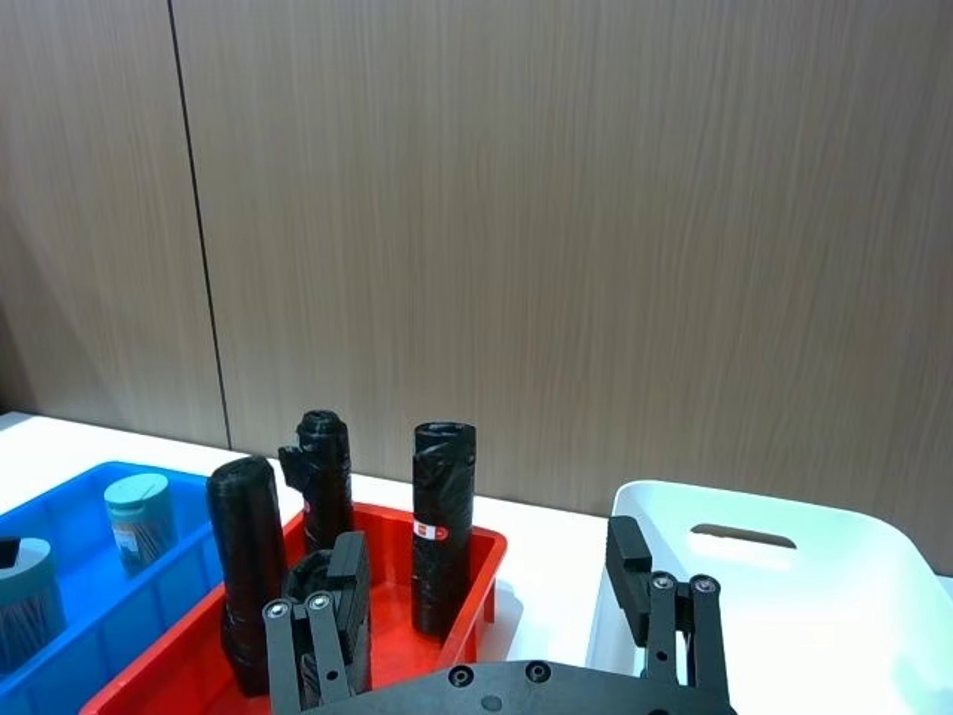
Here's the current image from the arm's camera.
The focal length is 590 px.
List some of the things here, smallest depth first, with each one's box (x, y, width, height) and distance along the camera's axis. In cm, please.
- black plastic bag roll: [207, 457, 80, 240], 35.6 cm
- red plastic bin: [82, 503, 424, 212], 36.8 cm
- blue plastic bin: [0, 462, 222, 253], 38.3 cm
- black plastic bag roll: [411, 422, 64, 216], 41.4 cm
- white plastic bin: [587, 481, 366, 234], 43.4 cm
- black plastic bag roll: [278, 410, 75, 143], 44.2 cm

